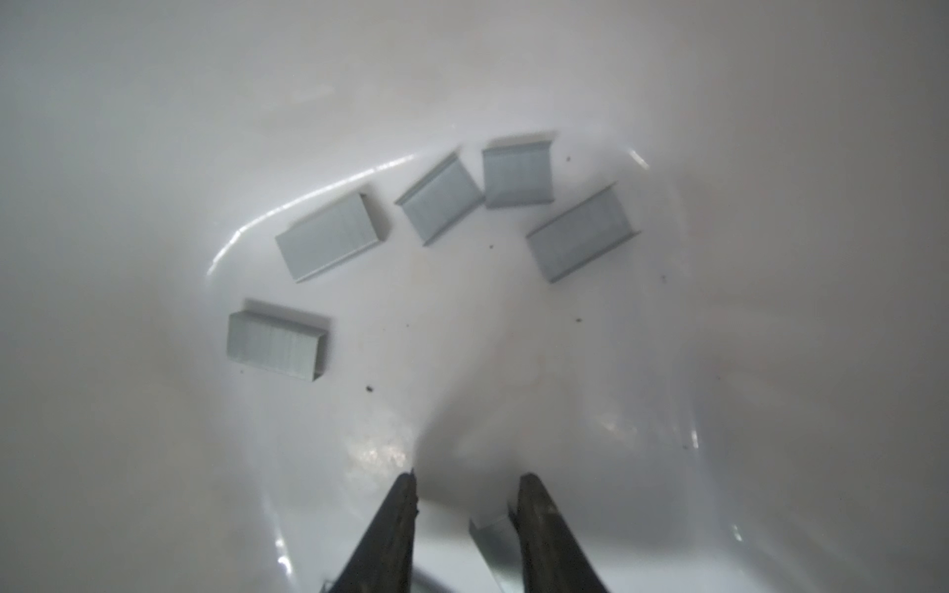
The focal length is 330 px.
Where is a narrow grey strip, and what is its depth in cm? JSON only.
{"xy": [268, 342], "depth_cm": 9.3}
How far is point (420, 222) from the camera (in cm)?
8.6
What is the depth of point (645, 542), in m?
0.091
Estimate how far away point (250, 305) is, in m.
0.095
